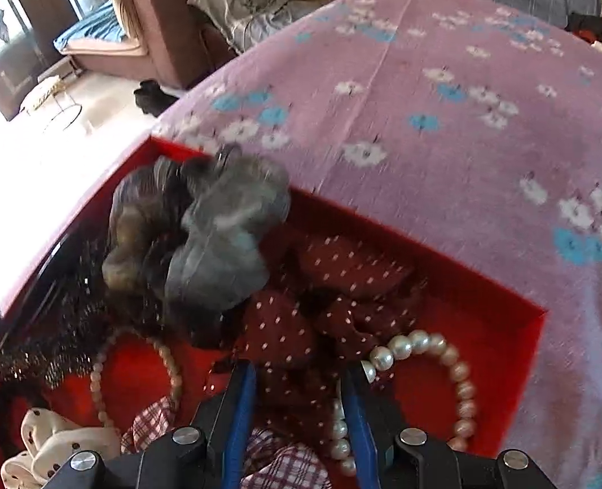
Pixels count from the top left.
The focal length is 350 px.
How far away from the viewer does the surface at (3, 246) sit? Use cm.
~131 centimeters
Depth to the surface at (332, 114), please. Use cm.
~24 centimeters
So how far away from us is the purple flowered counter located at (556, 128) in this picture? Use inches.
~9 inches
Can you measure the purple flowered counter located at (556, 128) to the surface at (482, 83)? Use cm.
~8 centimeters
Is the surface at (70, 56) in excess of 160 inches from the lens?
no
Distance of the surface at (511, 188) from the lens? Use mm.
~192 millimeters
